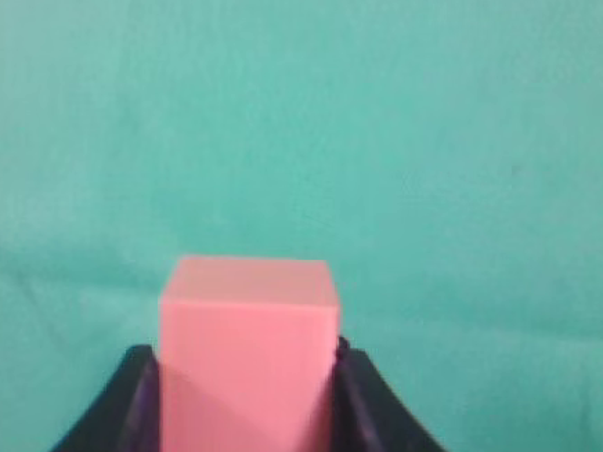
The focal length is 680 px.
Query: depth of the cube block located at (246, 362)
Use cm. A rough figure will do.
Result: 12 centimetres.
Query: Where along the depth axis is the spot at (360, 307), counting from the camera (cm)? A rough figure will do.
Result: 22 centimetres.
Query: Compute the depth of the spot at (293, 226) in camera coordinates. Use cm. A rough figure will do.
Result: 22 centimetres.
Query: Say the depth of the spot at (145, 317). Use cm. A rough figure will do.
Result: 22 centimetres.
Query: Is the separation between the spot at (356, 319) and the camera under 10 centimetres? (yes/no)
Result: No.
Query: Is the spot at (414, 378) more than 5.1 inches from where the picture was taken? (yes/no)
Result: Yes.
